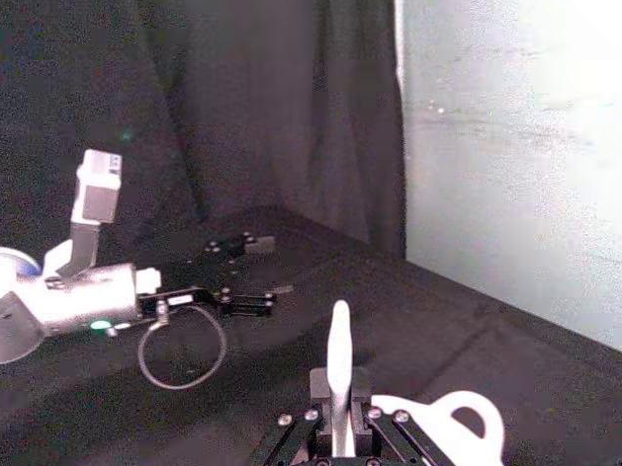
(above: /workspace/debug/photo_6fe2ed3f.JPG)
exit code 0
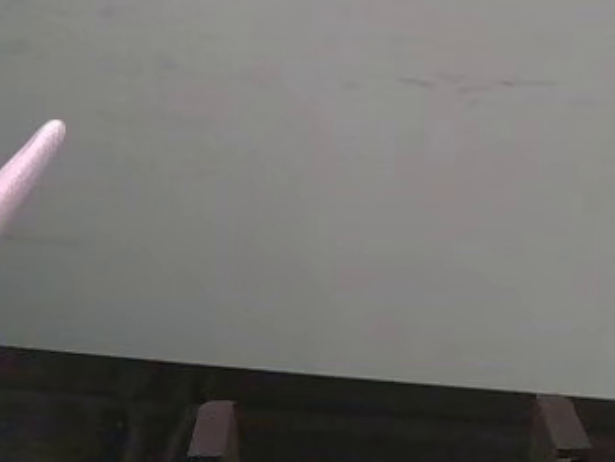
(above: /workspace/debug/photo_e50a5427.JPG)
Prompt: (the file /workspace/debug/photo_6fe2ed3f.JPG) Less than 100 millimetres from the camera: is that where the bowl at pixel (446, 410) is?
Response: No.

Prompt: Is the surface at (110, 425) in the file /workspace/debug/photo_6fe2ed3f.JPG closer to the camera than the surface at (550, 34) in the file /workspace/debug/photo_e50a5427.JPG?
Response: Yes.

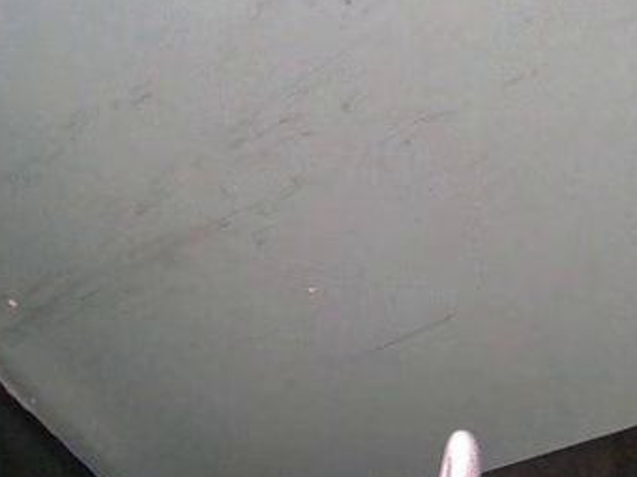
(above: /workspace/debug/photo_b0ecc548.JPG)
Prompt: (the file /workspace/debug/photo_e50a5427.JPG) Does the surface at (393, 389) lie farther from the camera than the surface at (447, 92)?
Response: No.

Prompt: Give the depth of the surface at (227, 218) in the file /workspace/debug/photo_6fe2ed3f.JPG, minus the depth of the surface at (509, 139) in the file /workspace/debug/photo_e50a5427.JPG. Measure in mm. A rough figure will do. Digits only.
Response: 186

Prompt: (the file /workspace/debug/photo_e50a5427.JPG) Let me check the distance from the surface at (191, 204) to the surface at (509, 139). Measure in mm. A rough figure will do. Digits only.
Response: 314

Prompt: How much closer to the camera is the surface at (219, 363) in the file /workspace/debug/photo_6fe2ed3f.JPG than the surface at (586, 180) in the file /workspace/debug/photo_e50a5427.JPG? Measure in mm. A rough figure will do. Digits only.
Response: 287

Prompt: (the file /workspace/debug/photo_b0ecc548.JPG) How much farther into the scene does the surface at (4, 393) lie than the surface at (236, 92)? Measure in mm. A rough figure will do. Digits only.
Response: 205

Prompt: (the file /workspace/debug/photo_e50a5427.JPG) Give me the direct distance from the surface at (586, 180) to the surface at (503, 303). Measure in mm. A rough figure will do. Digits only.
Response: 148

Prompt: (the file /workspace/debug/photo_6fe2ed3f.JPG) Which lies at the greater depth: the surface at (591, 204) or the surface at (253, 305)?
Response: surface at (591, 204)

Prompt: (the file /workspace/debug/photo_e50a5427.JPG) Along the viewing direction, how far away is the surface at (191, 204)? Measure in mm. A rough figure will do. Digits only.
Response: 729

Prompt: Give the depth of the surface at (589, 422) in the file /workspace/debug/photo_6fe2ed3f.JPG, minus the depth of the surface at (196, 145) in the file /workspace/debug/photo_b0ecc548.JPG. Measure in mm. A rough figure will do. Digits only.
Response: -370

